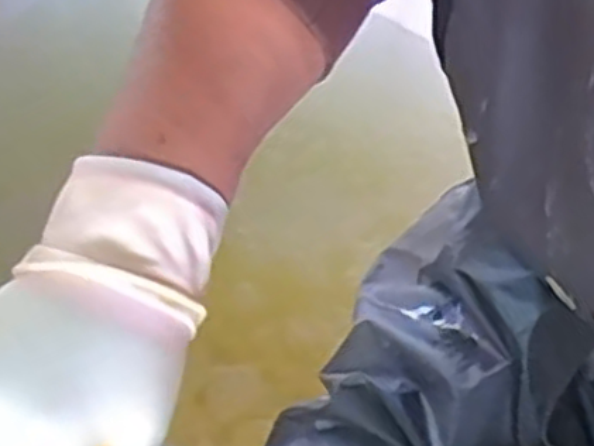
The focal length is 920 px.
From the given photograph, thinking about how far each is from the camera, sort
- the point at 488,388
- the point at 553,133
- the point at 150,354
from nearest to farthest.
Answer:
the point at 553,133 < the point at 150,354 < the point at 488,388

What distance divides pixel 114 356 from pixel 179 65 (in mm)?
117

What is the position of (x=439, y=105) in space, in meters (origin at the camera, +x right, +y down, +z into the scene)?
(0.158, -0.128, 1.048)

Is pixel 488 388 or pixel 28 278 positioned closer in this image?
pixel 28 278

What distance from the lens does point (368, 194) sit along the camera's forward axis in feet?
3.36

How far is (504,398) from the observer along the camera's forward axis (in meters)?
0.42

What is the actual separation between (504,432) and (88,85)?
0.79 metres

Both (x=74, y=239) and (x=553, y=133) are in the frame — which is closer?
(x=553, y=133)

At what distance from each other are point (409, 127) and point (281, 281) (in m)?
0.23

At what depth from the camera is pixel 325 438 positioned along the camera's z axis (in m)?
0.46

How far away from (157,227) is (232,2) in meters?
0.09

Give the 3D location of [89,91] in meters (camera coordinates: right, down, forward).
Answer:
(-0.240, -0.150, 1.081)

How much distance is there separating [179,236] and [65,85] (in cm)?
81.0

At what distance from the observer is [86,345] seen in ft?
0.95

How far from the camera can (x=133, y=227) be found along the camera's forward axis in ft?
1.02

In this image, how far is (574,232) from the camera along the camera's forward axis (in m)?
0.27

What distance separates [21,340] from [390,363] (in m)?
0.22

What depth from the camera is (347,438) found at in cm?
44.5

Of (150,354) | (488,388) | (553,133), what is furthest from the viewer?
(488,388)

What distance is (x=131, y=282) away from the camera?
0.983ft

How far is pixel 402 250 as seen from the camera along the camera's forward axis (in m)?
0.54

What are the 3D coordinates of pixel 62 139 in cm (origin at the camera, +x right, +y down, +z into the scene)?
(-26.0, -9.1, 102.8)

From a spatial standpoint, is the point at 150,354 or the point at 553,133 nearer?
the point at 553,133
